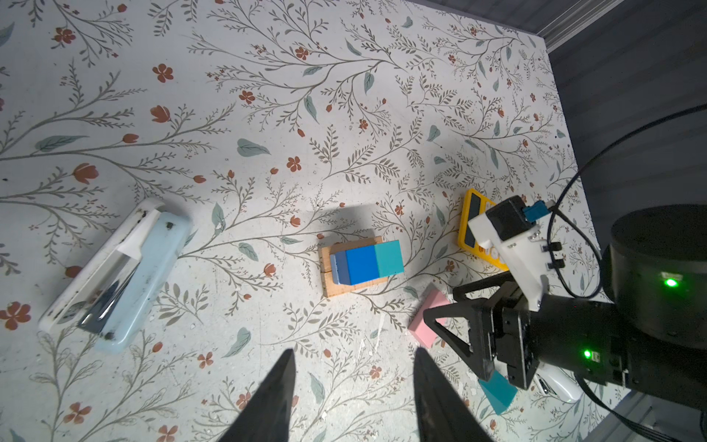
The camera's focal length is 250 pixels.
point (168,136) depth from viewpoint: 9 inches
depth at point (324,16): 13 inches
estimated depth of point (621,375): 7 inches
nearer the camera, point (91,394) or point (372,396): point (91,394)
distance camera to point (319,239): 11 inches
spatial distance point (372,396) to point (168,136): 13 inches
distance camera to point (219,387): 9 inches
